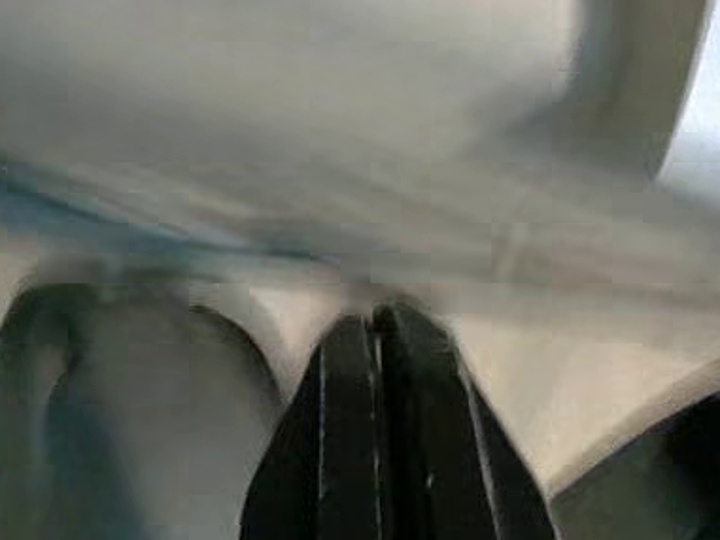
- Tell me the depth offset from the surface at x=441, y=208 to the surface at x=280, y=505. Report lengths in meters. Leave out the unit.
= -0.130
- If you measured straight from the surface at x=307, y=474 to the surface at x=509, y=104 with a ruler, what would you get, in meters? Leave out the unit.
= 0.085
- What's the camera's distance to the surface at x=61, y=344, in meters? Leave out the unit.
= 0.219
